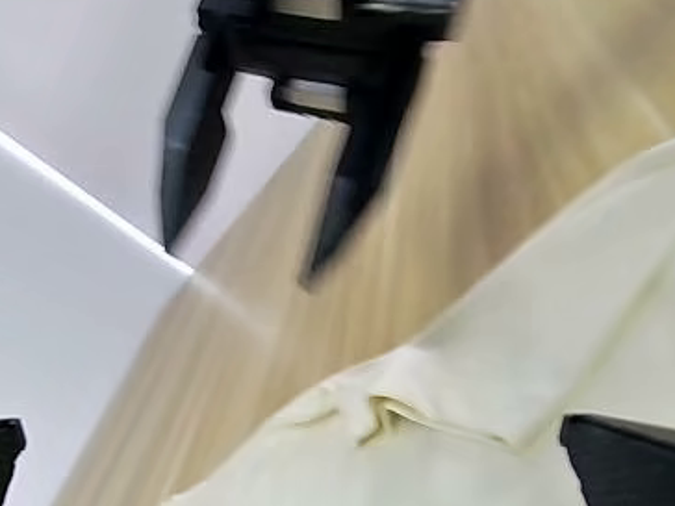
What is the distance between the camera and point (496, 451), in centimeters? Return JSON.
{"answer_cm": 20.9}
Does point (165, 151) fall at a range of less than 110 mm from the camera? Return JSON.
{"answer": false}
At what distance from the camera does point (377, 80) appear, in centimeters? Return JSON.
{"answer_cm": 22.1}
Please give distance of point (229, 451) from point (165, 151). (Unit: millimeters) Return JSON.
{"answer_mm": 269}
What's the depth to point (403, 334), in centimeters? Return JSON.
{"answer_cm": 32.4}
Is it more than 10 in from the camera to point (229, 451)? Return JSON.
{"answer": true}
